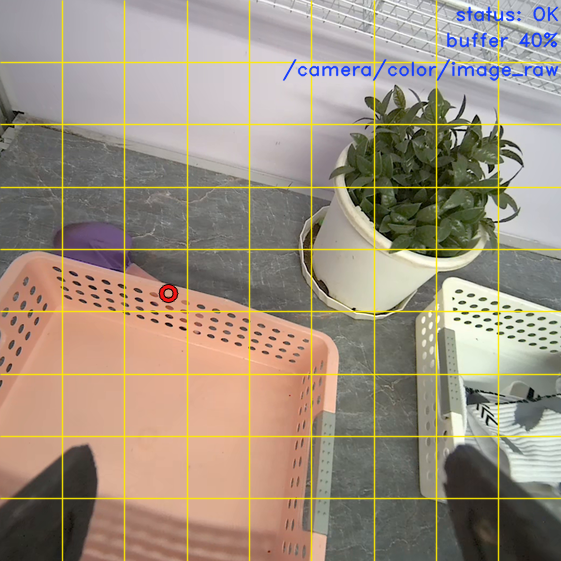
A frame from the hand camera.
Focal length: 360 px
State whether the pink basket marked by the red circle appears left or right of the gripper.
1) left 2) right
1) left
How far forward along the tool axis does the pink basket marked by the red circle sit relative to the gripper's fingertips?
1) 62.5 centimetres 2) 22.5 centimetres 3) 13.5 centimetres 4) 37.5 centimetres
2) 22.5 centimetres
